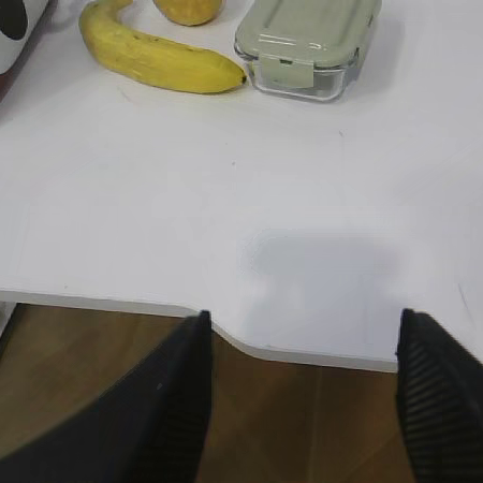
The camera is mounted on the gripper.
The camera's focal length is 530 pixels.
the banana near x=158, y=61 distance (gripper tips):
393 mm
